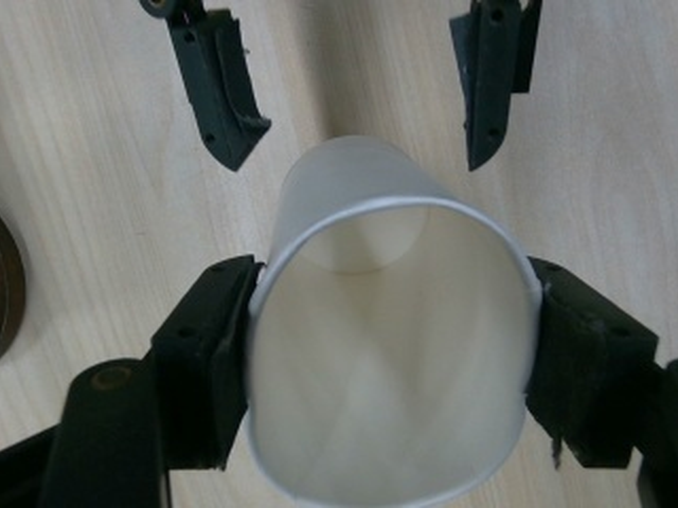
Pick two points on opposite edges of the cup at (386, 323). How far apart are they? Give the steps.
True span ≈ 5.2 cm
Endpoints: (250, 316), (535, 332)
Span in the image = √((535 - 250)² + (332 - 316)²) = 285 px
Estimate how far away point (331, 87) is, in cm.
19.7
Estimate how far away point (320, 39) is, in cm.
19.5
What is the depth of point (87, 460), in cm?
5.1
